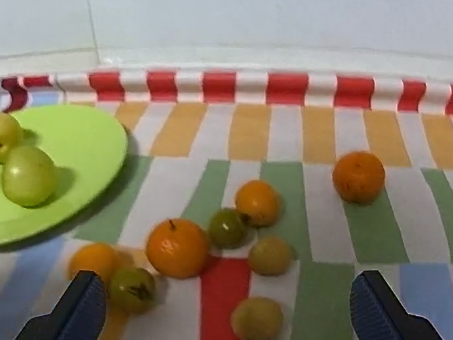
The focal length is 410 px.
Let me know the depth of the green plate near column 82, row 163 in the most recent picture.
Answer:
14.4 in.
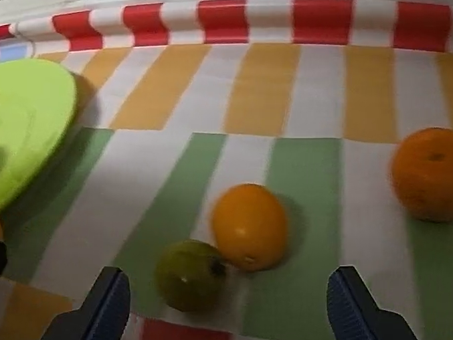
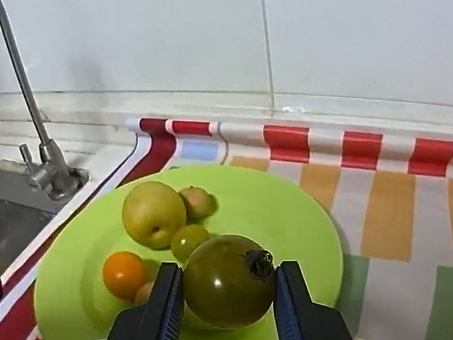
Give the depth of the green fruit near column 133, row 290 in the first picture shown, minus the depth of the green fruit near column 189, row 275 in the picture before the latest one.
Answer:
3.4 in.
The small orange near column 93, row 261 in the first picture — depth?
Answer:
9.6 in.
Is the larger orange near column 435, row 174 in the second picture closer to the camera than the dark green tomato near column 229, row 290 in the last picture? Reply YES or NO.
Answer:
NO.
